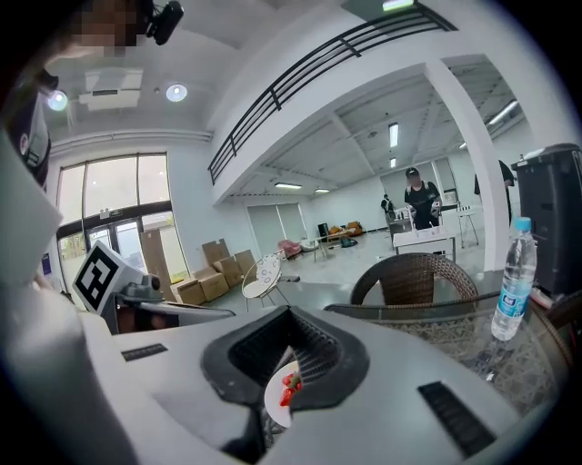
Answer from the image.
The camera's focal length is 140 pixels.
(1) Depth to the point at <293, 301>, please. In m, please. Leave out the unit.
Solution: 1.71
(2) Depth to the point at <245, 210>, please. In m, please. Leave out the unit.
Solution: 4.28
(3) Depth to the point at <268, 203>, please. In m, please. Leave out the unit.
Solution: 5.00
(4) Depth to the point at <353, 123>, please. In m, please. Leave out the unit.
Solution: 1.96
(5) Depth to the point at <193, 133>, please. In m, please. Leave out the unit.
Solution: 2.92
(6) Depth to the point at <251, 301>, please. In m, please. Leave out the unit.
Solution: 2.00
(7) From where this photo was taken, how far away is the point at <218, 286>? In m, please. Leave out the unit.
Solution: 2.50
